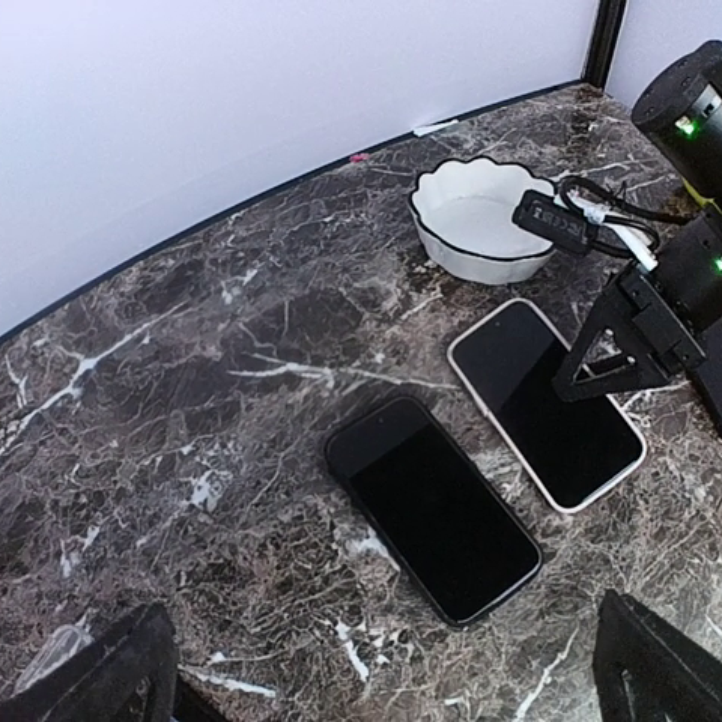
Per the wrist feed, pointing the jaws at the white bowl at pixel column 465, row 202 needs a move up.
Ignoring sideways offset, the white bowl at pixel column 465, row 202 is ahead of the fingertips along the approach axis by 42.8 cm.
Measured against the claw, the white phone case at pixel column 488, row 414 lies right.
The arm's lateral step to align the jaws with the white bowl at pixel column 465, row 202 is 8.1 cm to the right.
From the lens, the white phone case at pixel column 488, row 414 is about 35.4 cm away.
